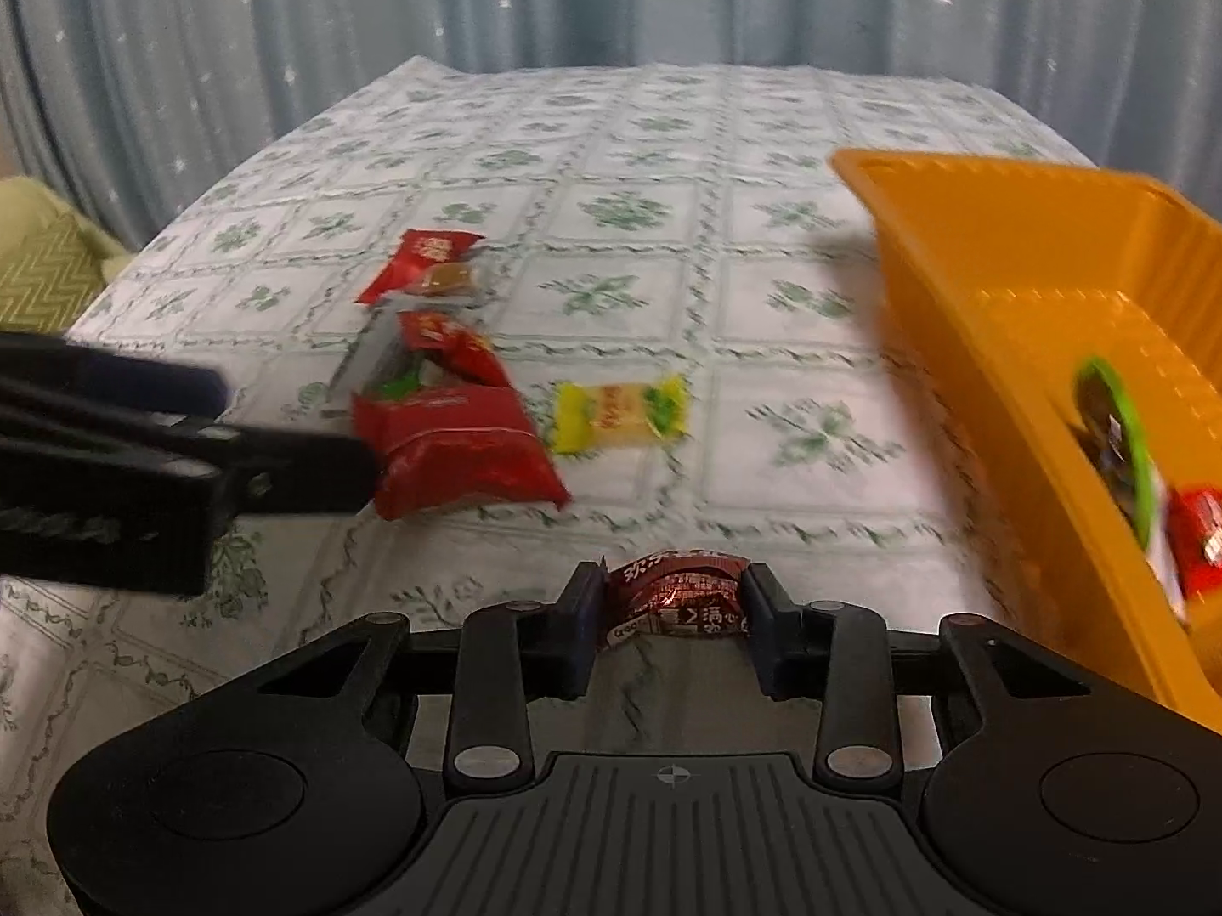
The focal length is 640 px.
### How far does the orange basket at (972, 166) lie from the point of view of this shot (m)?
0.257 m from the camera.

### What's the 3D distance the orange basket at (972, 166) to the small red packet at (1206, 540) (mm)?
My estimate is 194 mm.

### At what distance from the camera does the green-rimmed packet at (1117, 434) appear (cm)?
Estimated at 16.9 cm.

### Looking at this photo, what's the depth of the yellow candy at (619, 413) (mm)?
About 220 mm.

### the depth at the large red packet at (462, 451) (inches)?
Maybe 7.1 in.

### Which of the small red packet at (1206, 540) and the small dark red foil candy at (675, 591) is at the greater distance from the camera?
Looks like the small red packet.

